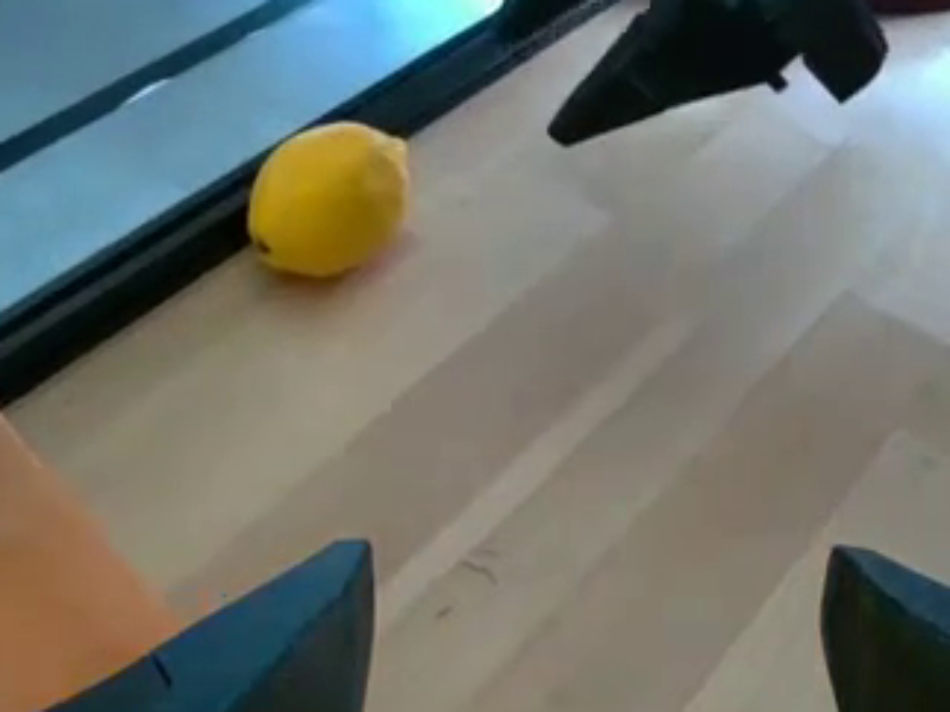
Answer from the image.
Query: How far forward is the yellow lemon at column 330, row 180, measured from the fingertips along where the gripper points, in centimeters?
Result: 26.1 cm
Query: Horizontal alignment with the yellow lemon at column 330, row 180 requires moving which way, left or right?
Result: left
